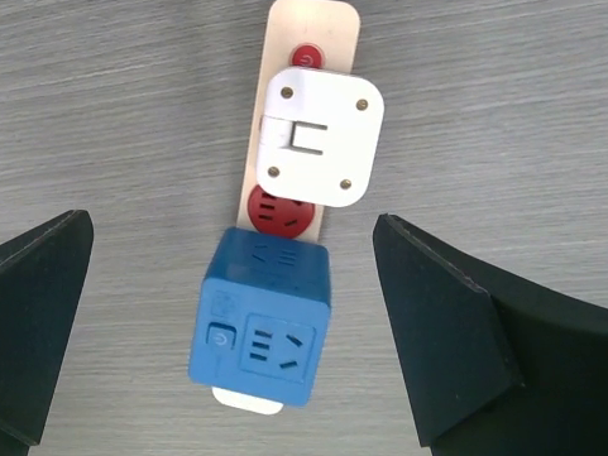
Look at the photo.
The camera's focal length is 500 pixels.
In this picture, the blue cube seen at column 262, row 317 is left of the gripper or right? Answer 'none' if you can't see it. right
